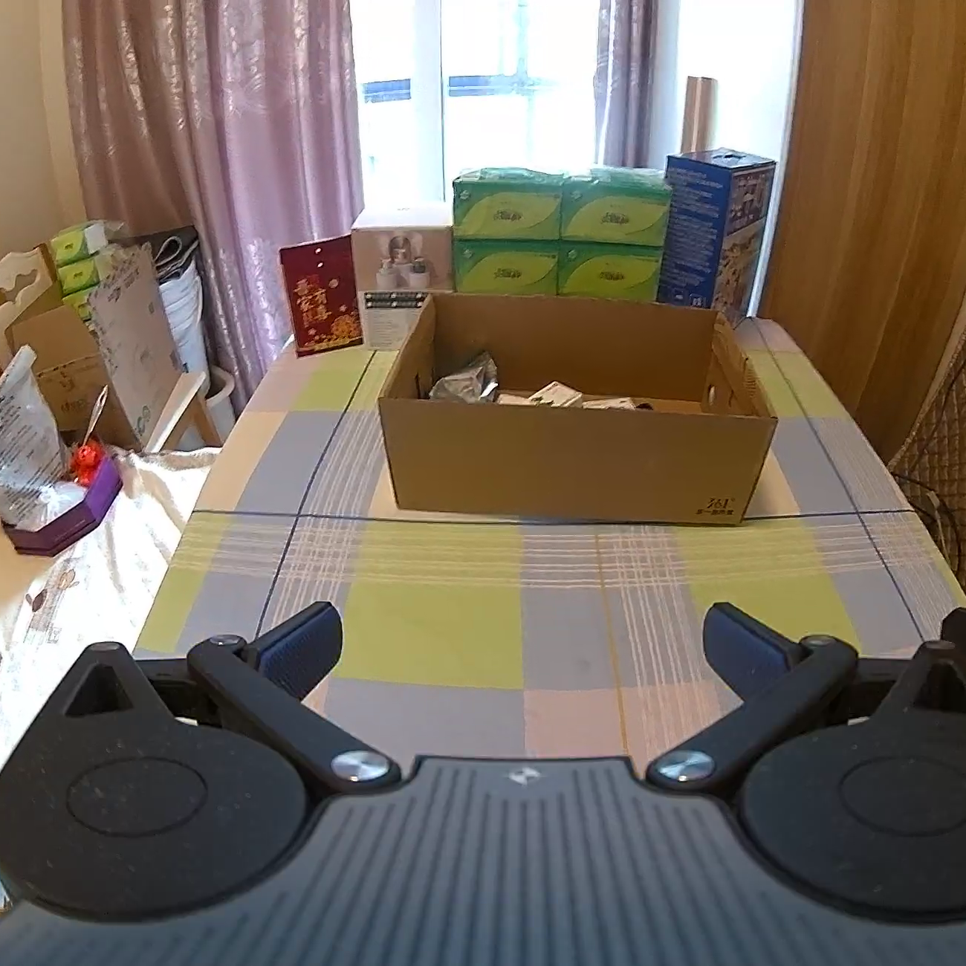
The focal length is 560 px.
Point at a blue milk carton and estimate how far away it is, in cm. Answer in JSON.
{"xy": [717, 223], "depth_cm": 60.4}
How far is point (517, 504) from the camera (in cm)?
49.6
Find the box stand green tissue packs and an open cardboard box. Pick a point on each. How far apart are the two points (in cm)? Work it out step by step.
Box stand green tissue packs: at (571, 229), depth ≈ 62.0 cm
Open cardboard box: at (579, 464), depth ≈ 46.0 cm
Gap across the image ≈ 28.0 cm
Depth gap = 62.0 - 46.0 = 16.0 cm
Total distance = √(gap across the image² + depth gap²) = √(28.0² + 16.0²) = 32.2 cm
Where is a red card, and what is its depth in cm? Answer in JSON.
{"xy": [321, 301], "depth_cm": 66.3}
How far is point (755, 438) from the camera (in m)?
0.433
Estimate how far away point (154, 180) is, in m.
1.225
